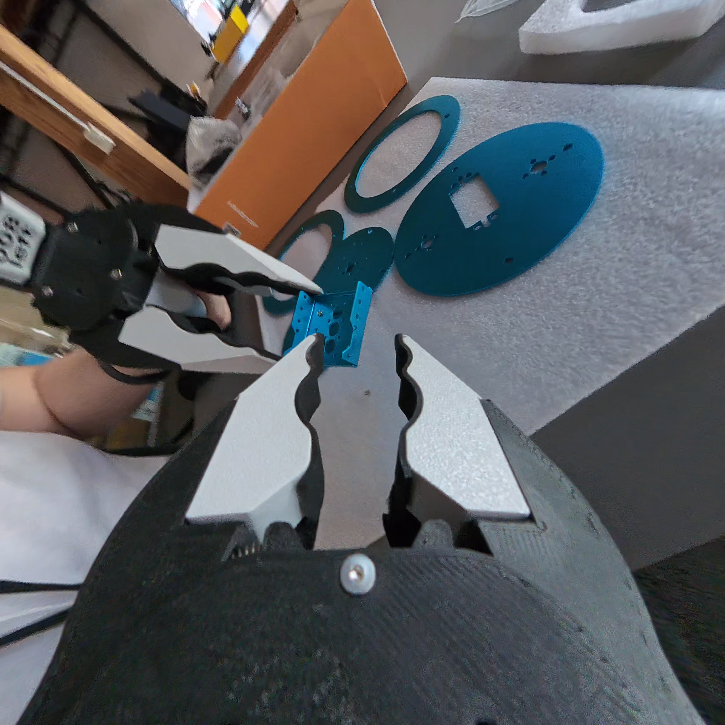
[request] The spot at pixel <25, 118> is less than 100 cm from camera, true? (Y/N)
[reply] N
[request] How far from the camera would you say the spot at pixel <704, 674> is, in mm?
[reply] Roughly 85 mm from the viewpoint.
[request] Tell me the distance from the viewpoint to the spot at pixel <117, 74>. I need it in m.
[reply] 4.709 m from the camera.
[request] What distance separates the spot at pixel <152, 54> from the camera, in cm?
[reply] 474.0 cm.
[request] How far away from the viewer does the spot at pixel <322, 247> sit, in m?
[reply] That's 0.293 m.
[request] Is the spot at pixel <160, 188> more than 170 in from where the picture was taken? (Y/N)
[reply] N
